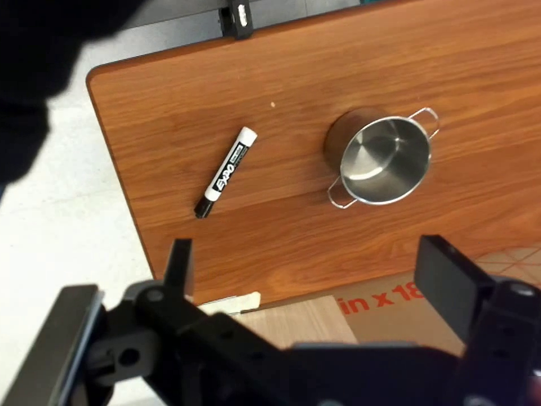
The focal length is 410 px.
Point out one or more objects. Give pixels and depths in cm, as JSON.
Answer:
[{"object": "marker", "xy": [226, 173], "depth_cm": 47.2}]

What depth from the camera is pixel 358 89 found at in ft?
1.533

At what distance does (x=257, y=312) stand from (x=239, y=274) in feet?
0.218

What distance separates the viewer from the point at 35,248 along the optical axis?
4.248ft

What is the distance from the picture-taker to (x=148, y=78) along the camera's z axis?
0.426 metres

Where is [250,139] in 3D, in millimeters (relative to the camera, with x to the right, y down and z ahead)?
(-23, -70, 456)

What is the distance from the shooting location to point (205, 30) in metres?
1.075

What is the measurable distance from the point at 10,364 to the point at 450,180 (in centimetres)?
162.4

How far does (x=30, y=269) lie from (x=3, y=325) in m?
0.258

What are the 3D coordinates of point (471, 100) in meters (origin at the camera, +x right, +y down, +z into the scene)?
(0.228, -0.117, 0.494)

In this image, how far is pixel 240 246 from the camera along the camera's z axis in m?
0.524

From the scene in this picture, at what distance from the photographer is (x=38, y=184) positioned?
1.215 meters

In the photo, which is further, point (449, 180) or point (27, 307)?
point (27, 307)

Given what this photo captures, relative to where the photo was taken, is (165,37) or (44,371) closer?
(44,371)

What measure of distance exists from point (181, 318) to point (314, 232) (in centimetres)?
43.9

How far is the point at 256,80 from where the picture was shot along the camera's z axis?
445mm

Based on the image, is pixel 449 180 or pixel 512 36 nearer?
pixel 512 36

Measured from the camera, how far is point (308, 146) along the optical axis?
486 mm
